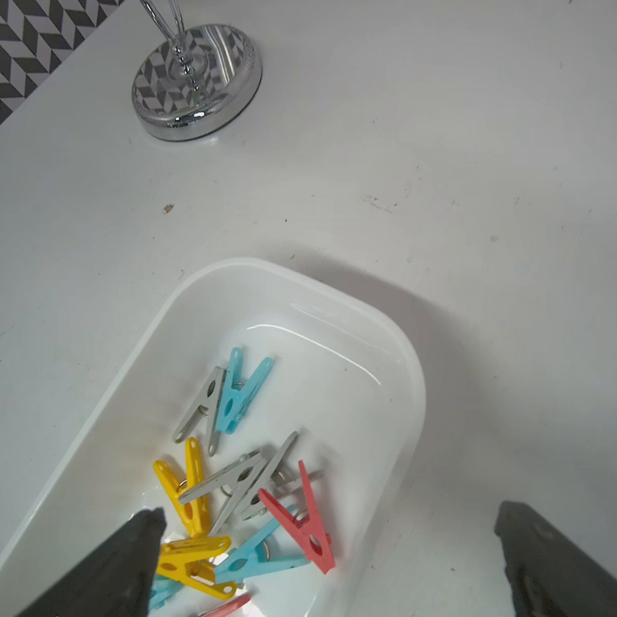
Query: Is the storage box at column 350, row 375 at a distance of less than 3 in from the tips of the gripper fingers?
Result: no
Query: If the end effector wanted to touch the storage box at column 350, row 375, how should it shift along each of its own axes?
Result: right: 1.1 in; down: 1.9 in; forward: 5.1 in
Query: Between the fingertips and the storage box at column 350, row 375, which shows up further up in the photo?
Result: the storage box at column 350, row 375
